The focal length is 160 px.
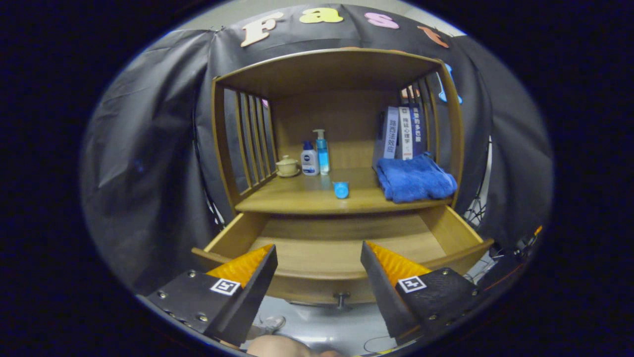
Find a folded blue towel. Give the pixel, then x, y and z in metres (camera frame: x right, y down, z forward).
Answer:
(415, 179), at (0.196, -0.013, 0.298)

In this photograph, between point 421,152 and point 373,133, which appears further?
point 373,133

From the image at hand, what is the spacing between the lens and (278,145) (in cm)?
66.4

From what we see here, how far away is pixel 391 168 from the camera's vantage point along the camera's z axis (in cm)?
36.9

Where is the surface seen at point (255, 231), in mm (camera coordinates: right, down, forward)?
(-189, 153, 421)

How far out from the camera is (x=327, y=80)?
42.4cm

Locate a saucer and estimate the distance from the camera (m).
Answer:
[288,165], 0.585 m

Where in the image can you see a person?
(277, 346)

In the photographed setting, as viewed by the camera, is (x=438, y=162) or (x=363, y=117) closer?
(x=438, y=162)

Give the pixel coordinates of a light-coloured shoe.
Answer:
[270, 325]

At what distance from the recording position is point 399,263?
96mm

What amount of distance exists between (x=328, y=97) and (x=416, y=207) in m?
0.551

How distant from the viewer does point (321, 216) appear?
1.672ft

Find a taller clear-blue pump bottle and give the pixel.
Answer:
(323, 153)

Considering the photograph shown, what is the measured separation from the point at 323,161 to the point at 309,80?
1.112 ft

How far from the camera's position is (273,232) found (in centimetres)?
44.8

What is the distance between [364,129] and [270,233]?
55.1cm

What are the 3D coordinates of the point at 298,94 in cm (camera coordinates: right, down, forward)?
(-9.3, -42.1, 55.5)

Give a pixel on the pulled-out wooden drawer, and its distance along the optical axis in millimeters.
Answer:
[342, 251], 359 millimeters

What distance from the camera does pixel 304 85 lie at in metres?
0.460

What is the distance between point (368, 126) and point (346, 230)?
0.458 m

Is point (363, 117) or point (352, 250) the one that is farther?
point (363, 117)

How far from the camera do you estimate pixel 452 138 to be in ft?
0.862
